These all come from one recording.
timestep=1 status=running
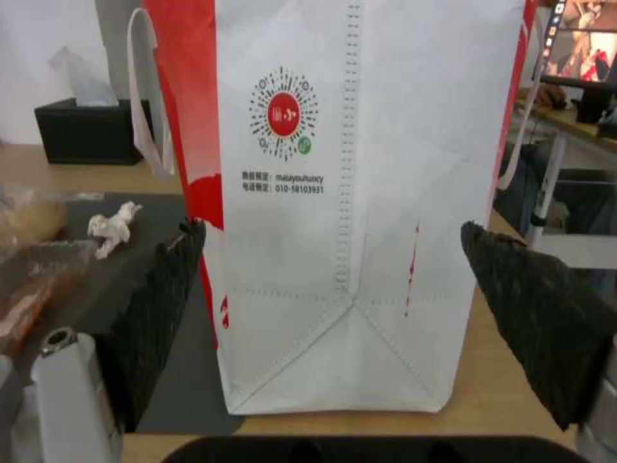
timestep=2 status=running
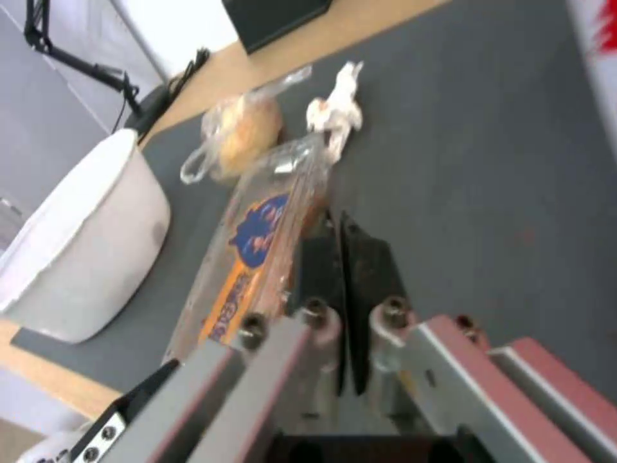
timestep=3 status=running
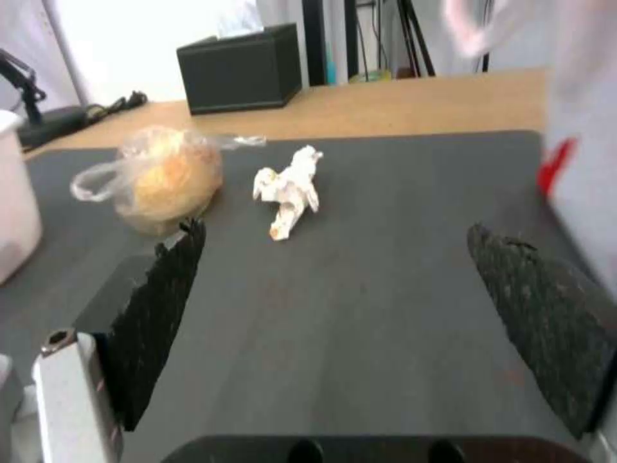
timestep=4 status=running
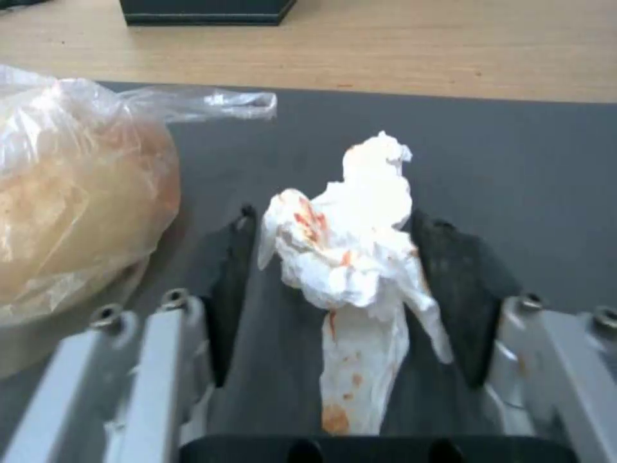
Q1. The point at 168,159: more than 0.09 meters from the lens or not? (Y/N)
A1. Y

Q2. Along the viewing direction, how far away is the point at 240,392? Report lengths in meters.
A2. 0.106 meters

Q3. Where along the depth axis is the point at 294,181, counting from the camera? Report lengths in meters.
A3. 0.164 meters

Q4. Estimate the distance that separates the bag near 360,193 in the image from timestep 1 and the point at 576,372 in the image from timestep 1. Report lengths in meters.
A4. 0.153 meters

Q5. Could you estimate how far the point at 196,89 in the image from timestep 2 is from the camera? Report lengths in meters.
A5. 0.744 meters

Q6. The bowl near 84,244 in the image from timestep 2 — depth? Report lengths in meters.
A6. 0.328 meters

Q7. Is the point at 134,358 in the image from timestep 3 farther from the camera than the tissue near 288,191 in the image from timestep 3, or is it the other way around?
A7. the tissue near 288,191 in the image from timestep 3

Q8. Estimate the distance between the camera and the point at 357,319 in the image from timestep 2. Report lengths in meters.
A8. 0.097 meters

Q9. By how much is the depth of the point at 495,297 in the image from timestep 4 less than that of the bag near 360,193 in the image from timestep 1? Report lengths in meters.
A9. 0.144 meters

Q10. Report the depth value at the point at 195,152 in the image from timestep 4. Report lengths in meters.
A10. 0.183 meters

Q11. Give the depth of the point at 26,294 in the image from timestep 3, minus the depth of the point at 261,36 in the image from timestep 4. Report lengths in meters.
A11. -0.075 meters

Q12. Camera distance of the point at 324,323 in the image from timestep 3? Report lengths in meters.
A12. 0.192 meters

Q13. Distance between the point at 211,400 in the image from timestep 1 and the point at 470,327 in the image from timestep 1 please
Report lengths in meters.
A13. 0.293 meters

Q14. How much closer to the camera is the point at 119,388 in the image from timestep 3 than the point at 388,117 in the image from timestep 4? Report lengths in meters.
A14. 0.128 meters

